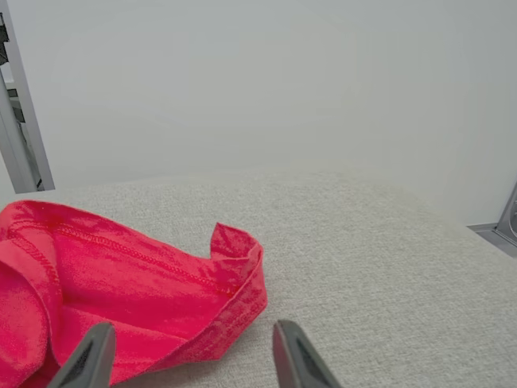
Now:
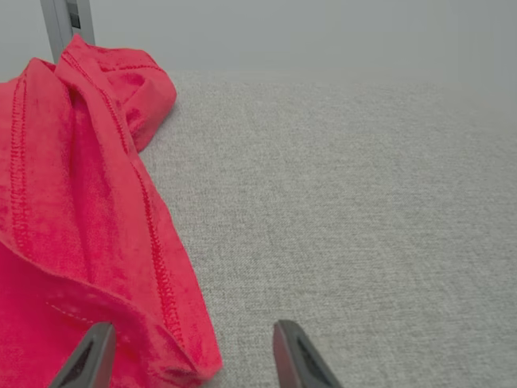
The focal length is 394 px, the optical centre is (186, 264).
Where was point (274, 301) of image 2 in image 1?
out of view
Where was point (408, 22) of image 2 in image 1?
[326, 109]
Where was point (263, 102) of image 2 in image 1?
[189, 217]
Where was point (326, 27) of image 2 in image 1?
[254, 119]
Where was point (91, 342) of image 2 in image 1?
on the gripper
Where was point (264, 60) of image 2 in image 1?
[203, 152]
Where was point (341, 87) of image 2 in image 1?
[262, 189]
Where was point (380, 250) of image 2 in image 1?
hidden
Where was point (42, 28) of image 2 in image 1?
out of view
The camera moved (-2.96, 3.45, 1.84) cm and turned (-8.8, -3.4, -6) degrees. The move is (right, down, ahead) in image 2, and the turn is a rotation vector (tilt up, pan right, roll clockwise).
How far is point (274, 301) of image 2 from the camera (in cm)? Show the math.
Same point in image 1: out of view, so can't triangulate
Depth by eye ≈ 15.3 cm
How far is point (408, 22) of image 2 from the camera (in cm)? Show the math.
Same point in image 1: (326, 109)
Lens distortion: too large to triangulate
Depth by eye ≈ 57.5 cm
